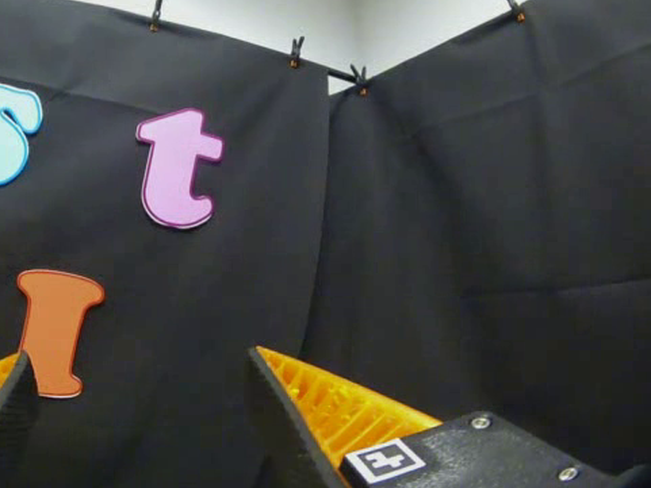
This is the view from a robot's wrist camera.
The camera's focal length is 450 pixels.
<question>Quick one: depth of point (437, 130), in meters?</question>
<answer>0.828 meters.</answer>
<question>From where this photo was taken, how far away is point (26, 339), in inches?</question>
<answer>23.3 inches.</answer>
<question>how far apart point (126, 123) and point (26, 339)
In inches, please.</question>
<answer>19.7 inches.</answer>
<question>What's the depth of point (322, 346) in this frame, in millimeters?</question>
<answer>899 millimeters.</answer>
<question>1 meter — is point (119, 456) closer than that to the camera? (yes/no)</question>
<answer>Yes.</answer>
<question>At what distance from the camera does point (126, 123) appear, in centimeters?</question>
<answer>71.0 centimeters.</answer>
